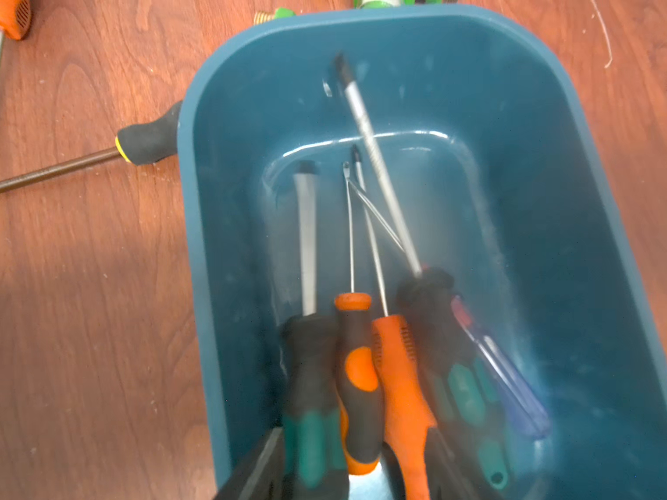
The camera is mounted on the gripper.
hand move to the small orange-handled screwdriver at pixel (14,24) (centimetres; use signs: + is right and up and forward) ... (-19.6, 12.9, 14.7)
